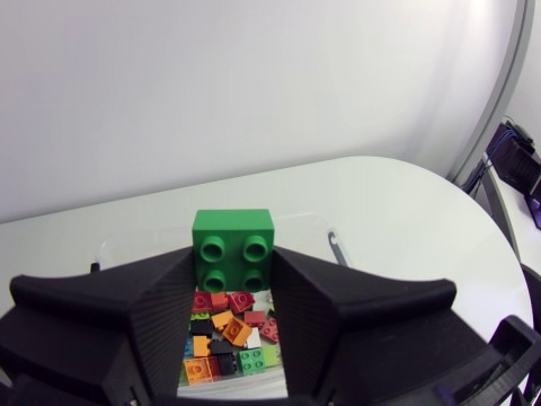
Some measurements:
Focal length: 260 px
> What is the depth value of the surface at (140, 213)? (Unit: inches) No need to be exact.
It's roughly 19 in from the lens.
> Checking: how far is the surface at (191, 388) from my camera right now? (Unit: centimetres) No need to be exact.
It's roughly 17 cm from the lens.
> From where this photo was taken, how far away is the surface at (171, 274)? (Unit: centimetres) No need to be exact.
About 7 cm.
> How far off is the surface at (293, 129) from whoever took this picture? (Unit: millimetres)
584 mm from the camera.
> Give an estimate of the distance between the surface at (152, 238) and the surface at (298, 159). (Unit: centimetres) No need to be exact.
The distance is about 48 cm.
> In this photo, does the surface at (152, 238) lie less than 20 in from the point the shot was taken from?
Yes.
